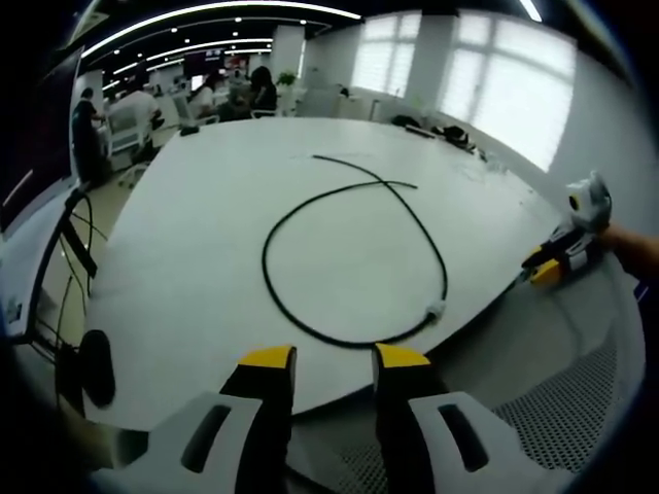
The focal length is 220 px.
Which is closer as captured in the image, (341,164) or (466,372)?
(466,372)

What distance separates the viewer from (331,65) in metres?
3.381

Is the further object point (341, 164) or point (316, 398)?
point (341, 164)

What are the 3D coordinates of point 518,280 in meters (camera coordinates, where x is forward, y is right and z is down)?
(0.353, 0.416, 0.069)

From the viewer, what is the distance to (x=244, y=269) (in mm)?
279

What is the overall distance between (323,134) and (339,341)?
2.642 ft

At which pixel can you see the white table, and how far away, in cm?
(206, 257), 28.0 cm

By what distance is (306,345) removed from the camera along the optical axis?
8.65 inches

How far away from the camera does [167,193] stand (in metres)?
0.379

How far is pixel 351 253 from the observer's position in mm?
331

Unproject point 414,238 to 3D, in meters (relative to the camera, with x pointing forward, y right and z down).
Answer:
(0.383, 0.151, -0.021)

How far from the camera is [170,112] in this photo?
2.838m

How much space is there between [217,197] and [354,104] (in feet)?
10.354

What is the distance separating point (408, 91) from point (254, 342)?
10.777ft

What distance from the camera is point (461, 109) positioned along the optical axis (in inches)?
69.77

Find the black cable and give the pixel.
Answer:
[265, 256]

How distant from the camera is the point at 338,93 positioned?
1.132 metres

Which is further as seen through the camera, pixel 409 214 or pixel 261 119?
pixel 261 119

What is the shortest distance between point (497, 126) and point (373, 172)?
2.115 meters

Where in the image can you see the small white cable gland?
(437, 307)
